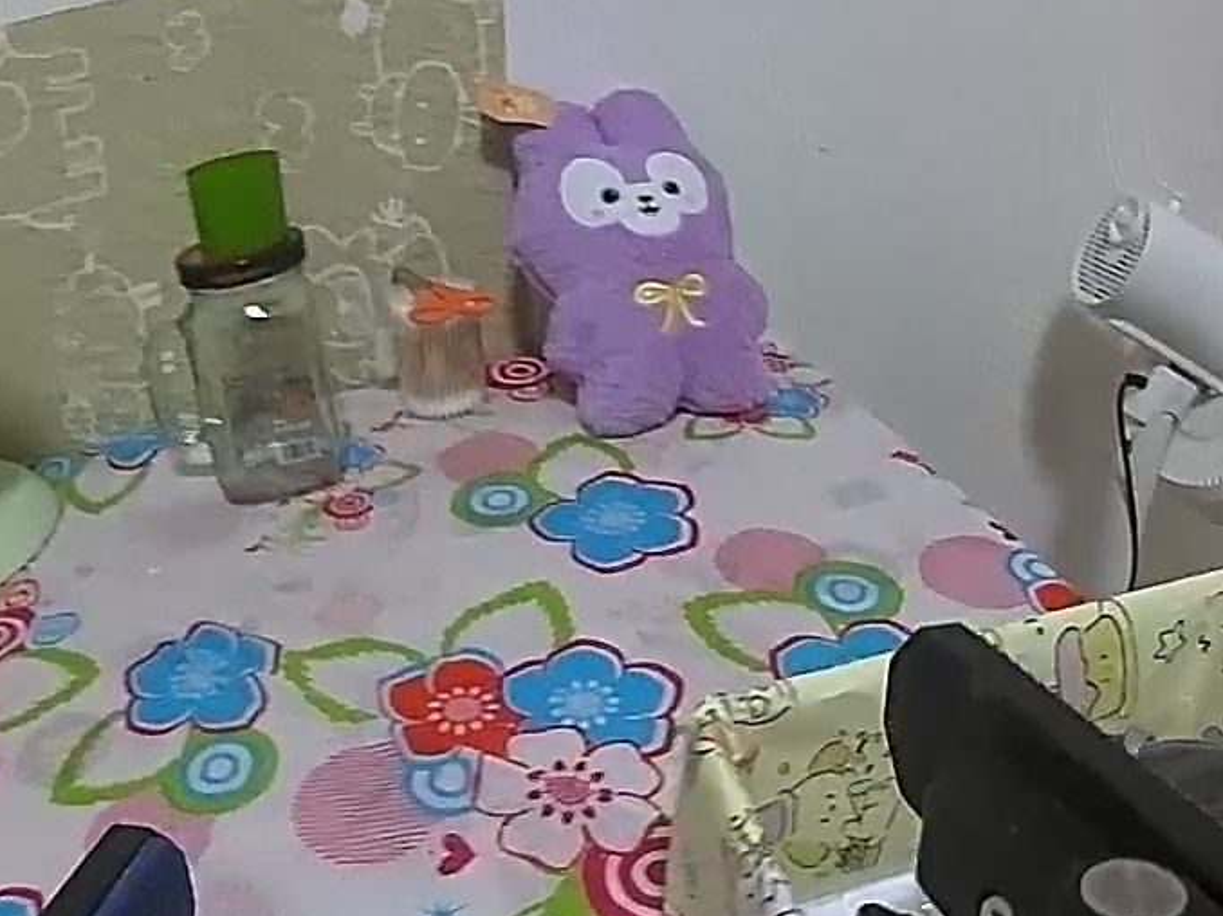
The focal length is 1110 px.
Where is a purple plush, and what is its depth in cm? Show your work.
Pixel: (648, 276)
Edges: (536, 294), (733, 242)
Apparent size = sqrt((733 - 536)**2 + (294 - 242)**2) = 204 px
Actual size ~ 12.3 cm
Distance = focal length * actual size / apparent size = 1110 * 12.3 / 204 = 66.9 cm
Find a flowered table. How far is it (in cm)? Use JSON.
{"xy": [260, 691], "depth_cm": 45.8}
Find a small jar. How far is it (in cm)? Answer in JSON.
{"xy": [441, 348], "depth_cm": 65.9}
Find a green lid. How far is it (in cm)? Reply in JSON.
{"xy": [239, 206], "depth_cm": 53.2}
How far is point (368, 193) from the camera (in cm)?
68.0
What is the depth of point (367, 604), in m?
0.510
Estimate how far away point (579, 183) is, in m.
0.643
